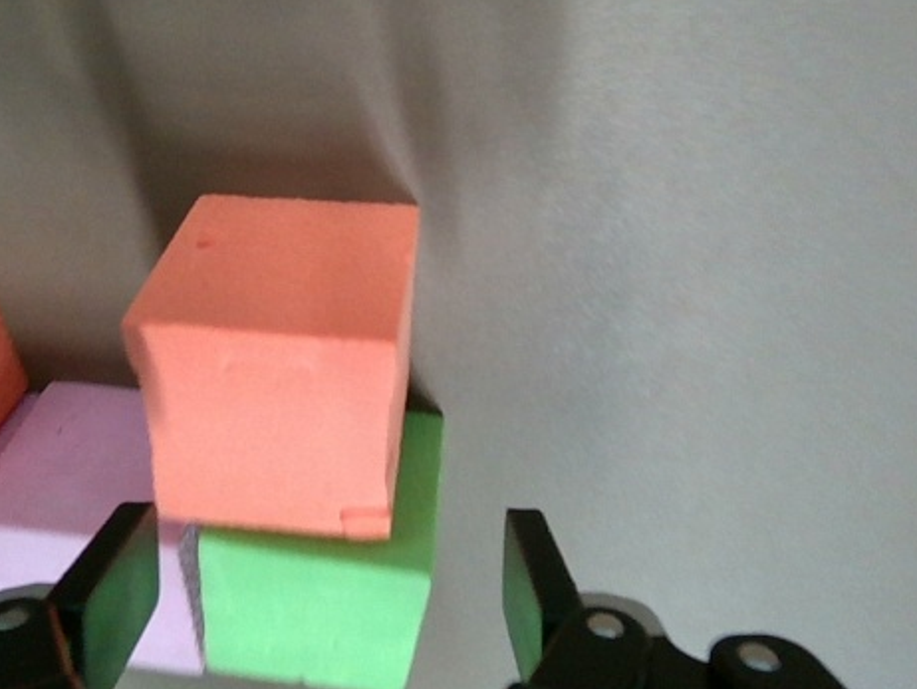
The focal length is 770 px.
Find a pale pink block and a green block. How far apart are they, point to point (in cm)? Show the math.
Pale pink block: pixel (76, 461), depth ≈ 22.7 cm
Green block: pixel (308, 610), depth ≈ 20.5 cm
Gap across the image ≈ 7.9 cm
Depth gap = 22.7 − 20.5 = 2.2 cm
Distance = √(gap across the image² + depth gap²) = √(7.9² + 2.2²) = 8.2 cm
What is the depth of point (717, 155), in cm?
18.8
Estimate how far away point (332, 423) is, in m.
0.17
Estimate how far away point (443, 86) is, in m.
0.19
